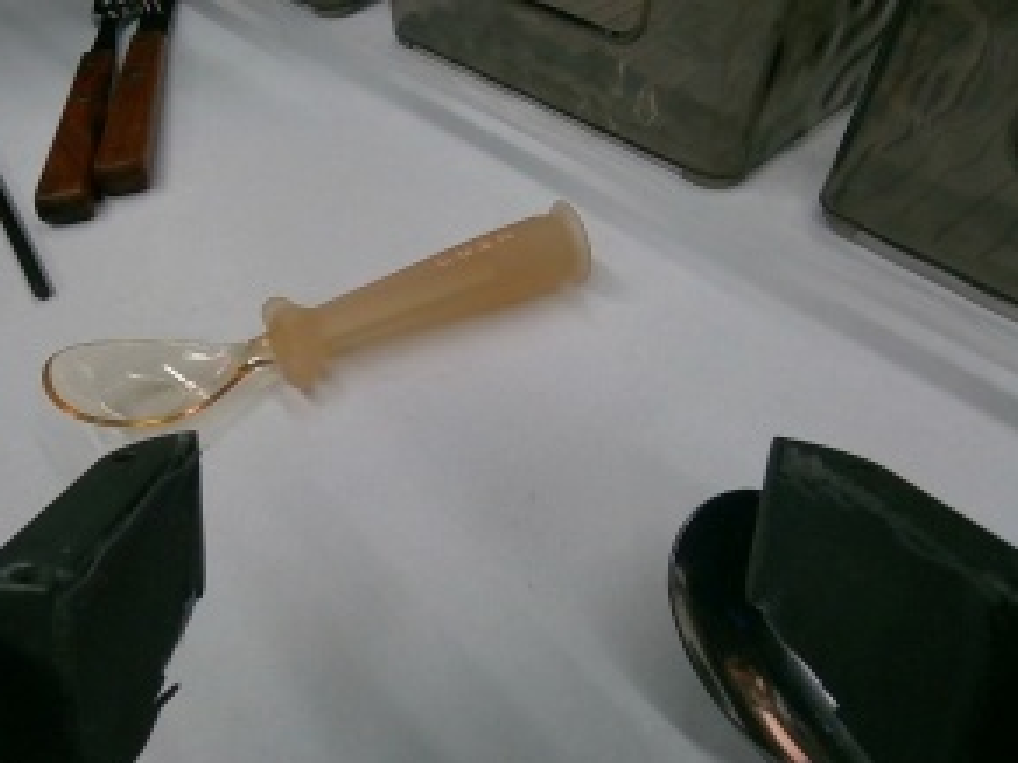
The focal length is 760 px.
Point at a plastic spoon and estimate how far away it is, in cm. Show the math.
Pixel: (120, 383)
Edge pixels: (61, 405), (587, 249)
Size in the image = √((587 − 61)² + (405 − 249)²) = 549 px
True size ≈ 13.2 cm
Depth = focal length × true size ÷ size in the image = 760 × 13.2 ÷ 549 = 18.3 cm
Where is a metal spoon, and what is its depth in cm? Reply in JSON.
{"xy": [764, 691], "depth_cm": 11.1}
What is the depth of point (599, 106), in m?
0.226
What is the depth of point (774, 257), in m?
0.192
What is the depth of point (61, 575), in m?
0.062
